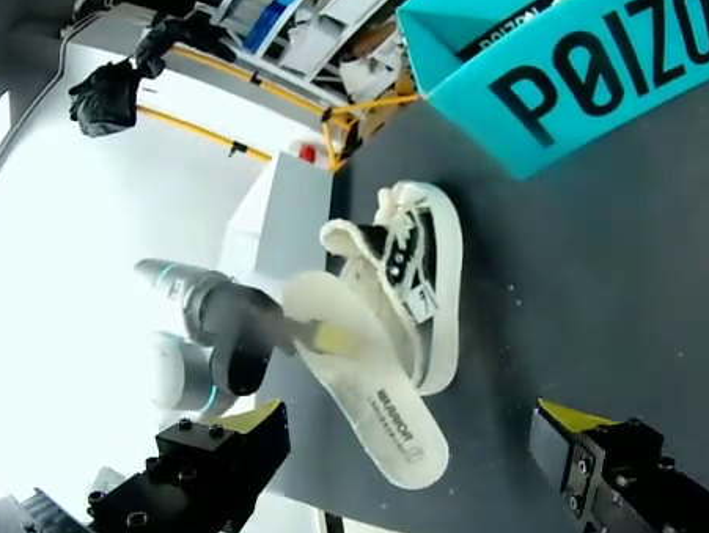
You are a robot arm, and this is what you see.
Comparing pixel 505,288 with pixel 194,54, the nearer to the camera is pixel 505,288.
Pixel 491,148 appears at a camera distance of 290 mm.
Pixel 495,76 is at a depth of 216 mm.
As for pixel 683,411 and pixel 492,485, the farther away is pixel 492,485.
